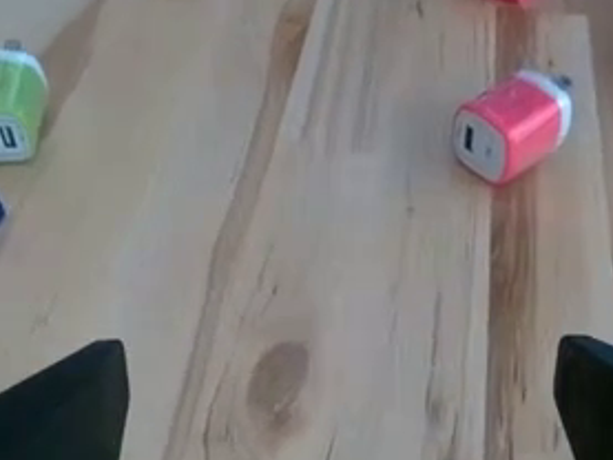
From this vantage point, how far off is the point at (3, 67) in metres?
0.278 m

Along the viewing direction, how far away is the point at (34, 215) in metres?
0.271 m

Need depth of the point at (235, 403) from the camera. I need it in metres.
0.225 m

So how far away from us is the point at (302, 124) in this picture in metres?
0.305 m

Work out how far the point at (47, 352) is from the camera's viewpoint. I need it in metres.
0.235 m

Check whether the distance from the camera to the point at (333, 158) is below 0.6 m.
yes

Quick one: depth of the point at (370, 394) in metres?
0.228 m

